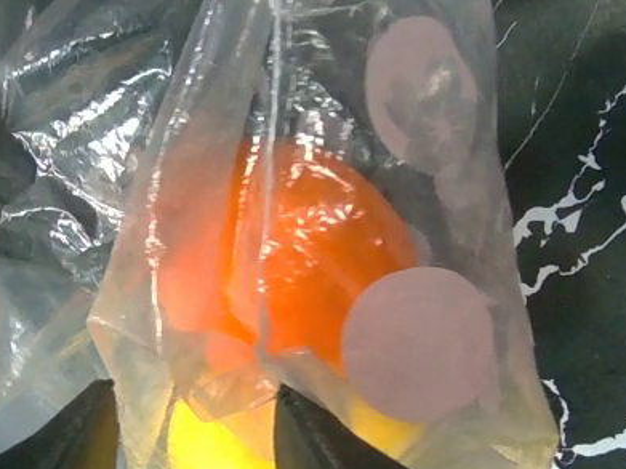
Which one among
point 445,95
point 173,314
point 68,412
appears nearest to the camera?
point 68,412

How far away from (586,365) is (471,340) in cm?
6.6

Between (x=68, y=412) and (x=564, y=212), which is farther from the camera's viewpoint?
(x=564, y=212)

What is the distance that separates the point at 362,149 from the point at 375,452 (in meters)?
0.078

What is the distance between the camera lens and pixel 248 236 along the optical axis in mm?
153

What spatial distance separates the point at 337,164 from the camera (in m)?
0.159

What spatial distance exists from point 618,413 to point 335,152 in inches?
4.30

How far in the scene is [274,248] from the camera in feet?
0.498

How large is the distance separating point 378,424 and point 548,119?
0.284 ft

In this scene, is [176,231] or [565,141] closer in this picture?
[176,231]

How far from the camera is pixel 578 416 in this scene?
0.205 metres

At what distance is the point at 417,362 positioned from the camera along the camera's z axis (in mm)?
145

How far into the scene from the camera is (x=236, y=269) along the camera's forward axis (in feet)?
0.499

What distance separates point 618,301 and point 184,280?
110mm

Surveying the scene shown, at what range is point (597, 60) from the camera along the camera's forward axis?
16.9 centimetres

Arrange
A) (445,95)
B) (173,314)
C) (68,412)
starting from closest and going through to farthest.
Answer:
1. (68,412)
2. (173,314)
3. (445,95)

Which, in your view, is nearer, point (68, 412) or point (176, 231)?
point (68, 412)

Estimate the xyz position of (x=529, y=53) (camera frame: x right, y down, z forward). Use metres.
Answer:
(0.050, -0.042, 0.178)

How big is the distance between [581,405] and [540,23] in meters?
0.103

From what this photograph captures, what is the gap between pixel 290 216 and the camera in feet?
0.505

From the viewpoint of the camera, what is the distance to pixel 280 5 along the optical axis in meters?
0.156

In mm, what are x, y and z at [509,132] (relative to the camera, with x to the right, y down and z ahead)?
(48, -25, 187)

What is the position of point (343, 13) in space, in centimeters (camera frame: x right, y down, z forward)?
(0.6, -4.8, 16.1)
